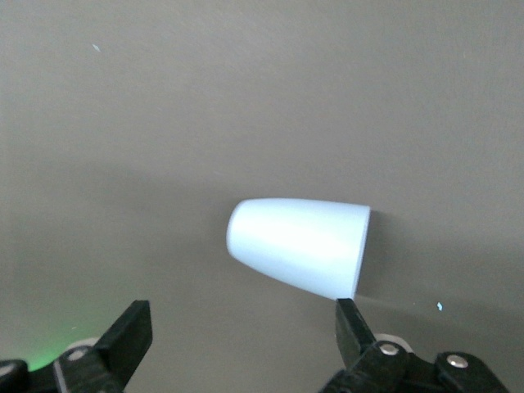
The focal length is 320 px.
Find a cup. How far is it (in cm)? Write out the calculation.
Pixel: (300, 246)
Opposite edges: (226, 233), (363, 254)
Apparent size = sqrt((363 - 226)^2 + (254 - 233)^2) = 139 px
Actual size: about 10.8 cm
Distance = focal length * actual size / apparent size = 320 * 10.8 / 139 = 24.9 cm
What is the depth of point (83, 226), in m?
0.38
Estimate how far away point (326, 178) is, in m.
0.28
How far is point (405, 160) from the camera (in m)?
0.26
